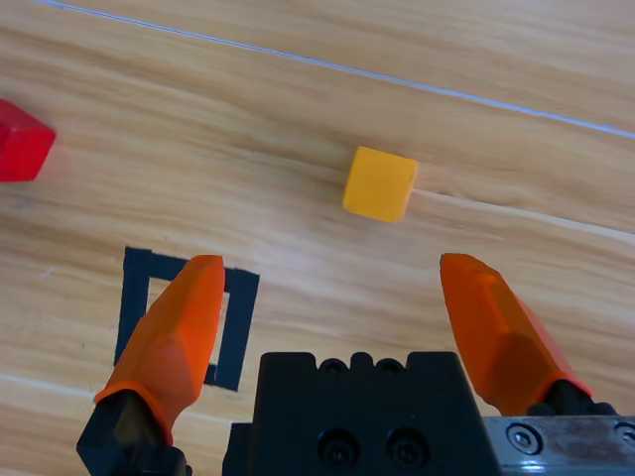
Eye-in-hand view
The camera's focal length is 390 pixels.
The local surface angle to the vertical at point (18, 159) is 0 degrees.
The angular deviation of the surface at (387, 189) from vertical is 89 degrees.
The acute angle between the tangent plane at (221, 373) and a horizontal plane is 0 degrees.
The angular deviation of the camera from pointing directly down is 12 degrees.
